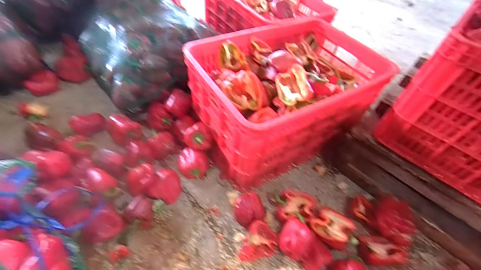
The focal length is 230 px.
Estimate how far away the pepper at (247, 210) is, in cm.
59.5
